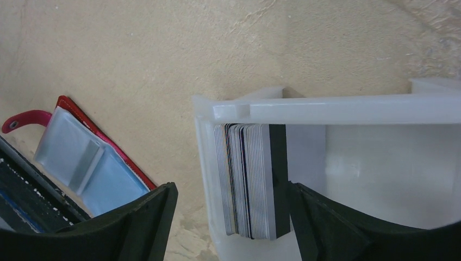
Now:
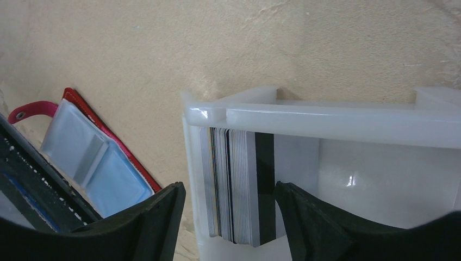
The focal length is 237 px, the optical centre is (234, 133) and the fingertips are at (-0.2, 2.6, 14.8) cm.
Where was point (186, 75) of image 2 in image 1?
[180, 78]
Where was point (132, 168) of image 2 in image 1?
[129, 171]
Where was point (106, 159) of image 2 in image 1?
[103, 163]
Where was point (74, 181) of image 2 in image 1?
[69, 189]
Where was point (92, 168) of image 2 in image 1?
[88, 174]
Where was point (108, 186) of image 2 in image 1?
[104, 190]
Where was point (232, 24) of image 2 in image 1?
[221, 29]
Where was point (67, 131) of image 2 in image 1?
[61, 138]
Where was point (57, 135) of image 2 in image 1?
[52, 142]
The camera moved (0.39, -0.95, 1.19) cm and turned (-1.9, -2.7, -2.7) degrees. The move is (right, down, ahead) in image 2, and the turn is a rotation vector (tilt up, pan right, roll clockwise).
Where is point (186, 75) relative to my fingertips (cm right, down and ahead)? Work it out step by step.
In image 1: (180, 78)
Lens distortion: small
With the camera's turn undone = (180, 78) rotated by (1.9, 2.7, 2.7) degrees = (194, 68)
Shift in x = 194 - 186 = 8 px, too small to triangulate
Depth ≈ 19.1 cm
Right of the camera = (x - centre x) * depth / focal length = (186 - 234) * 19.1 / 237 = -3.9 cm
Down from the camera = (y - centre y) * depth / focal length = (75 - 133) * 19.1 / 237 = -4.7 cm
From the fingertips = (right, down, depth) - fingertips = (-3.9, -4.7, 19.1) - (-0.2, 2.6, 14.8) = (-3.7, -7.3, 4.3) cm
Between the fingers? no
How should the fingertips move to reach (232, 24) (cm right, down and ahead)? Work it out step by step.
In image 1: (221, 29)
Lens distortion: small
With the camera's turn undone = (221, 29) rotated by (1.9, 2.7, 2.7) degrees = (237, 19)
Shift in x = 237 - 232 = 5 px, too small to triangulate
Depth ≈ 16.4 cm
Right of the camera = (x - centre x) * depth / focal length = (232 - 234) * 16.4 / 237 = -0.1 cm
Down from the camera = (y - centre y) * depth / focal length = (24 - 133) * 16.4 / 237 = -7.5 cm
From the fingertips = (right, down, depth) - fingertips = (-0.1, -7.5, 16.4) - (-0.2, 2.6, 14.8) = (0.1, -10.1, 1.6) cm
Between the fingers? no
